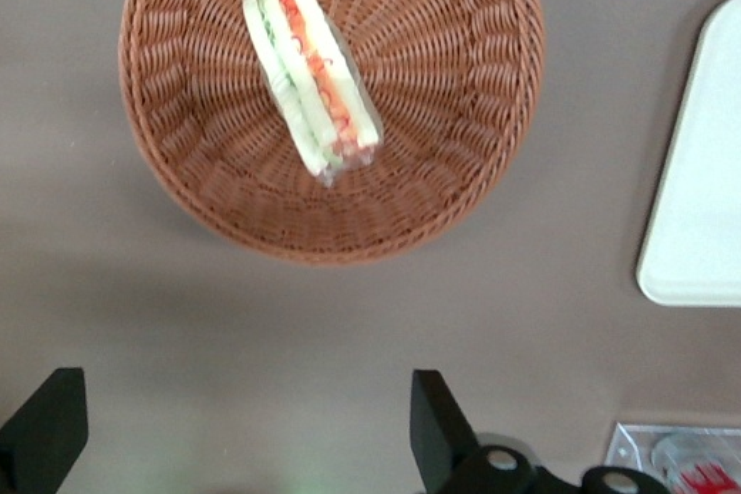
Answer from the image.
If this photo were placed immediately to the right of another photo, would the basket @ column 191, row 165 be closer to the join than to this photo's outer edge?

Yes.

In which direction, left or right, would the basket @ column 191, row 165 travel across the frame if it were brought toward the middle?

Right.

